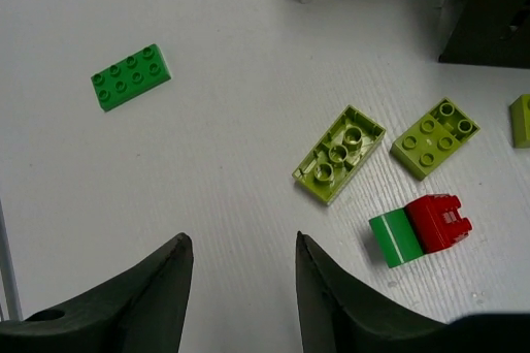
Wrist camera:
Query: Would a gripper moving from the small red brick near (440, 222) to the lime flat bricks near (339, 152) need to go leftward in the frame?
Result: yes
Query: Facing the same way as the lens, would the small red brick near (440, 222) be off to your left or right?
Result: right
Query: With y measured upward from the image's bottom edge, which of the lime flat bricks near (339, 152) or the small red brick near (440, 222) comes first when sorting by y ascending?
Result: the small red brick
